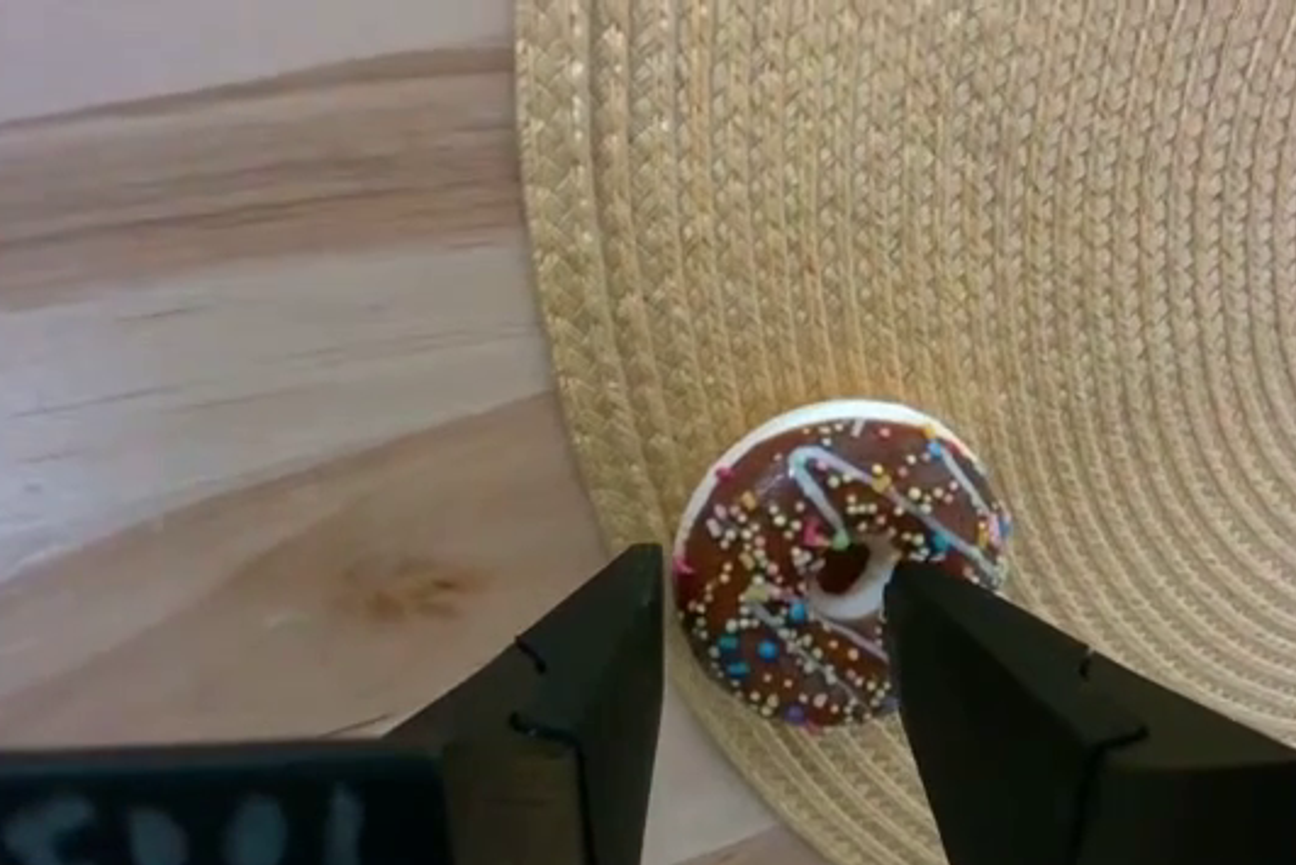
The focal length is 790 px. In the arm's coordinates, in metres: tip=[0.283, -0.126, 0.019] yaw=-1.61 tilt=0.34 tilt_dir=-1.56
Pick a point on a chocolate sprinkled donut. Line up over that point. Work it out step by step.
Chocolate sprinkled donut: at (844, 490)
Spot straight below the gripper: (785, 584)
Gap right in the picture ≈ 0.004 m
Gap up in the picture ≈ 0.016 m
Picture right, in the arm's axes = (cos(yaw), sin(yaw)) = (cos(-1.61), sin(-1.61)) = (-0.039, -0.999)
Picture up, in the arm's axes = (-sin(yaw), cos(yaw)) = (0.999, -0.039)
Move = gap right · picture right + gap up · picture up = 0.004 · (-0.039, -0.999) + 0.016 · (0.999, -0.039) = (0.016, -0.005) m
Target = tip + move = (0.283, -0.126) + (0.016, -0.005) = (0.299, -0.131) m
Length of the move = √(0.016² + (-0.005)²) = 0.017 m
Already lined up (within 0.02 m)? 0.017 < 0.02, so yes
